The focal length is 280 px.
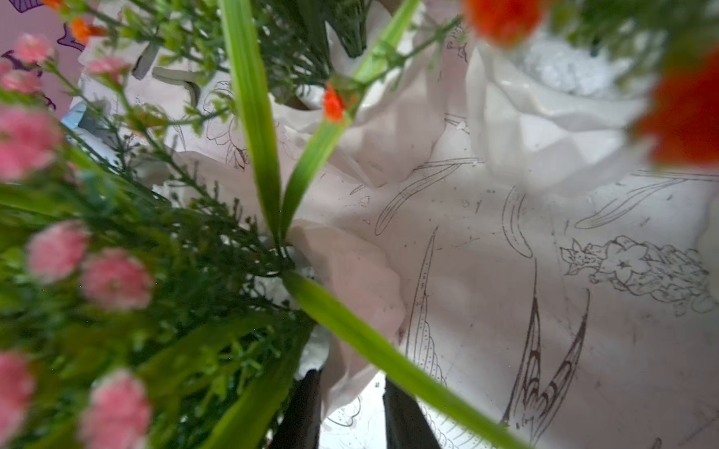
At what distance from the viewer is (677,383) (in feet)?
0.413

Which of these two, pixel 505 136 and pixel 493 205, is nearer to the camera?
pixel 505 136

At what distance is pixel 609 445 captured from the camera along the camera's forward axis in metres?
0.130

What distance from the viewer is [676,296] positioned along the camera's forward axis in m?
0.131

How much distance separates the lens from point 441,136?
0.594 ft

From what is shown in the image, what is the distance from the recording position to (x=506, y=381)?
148mm

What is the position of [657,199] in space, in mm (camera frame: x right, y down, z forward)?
(144, -11, 138)

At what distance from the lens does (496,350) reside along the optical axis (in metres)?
0.152

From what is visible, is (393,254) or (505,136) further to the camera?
(393,254)

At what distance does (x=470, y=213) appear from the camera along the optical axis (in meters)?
0.168

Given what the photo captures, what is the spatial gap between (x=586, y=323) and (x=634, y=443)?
1.94 inches

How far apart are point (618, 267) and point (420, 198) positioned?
0.338 feet

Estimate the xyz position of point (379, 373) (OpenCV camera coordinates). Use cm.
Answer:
(1.2, 8.7, 17.2)

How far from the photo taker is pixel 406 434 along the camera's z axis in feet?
0.219

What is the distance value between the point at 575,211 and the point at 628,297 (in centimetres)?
4.4

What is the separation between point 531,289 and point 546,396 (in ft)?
0.163

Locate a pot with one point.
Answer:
(348,285)
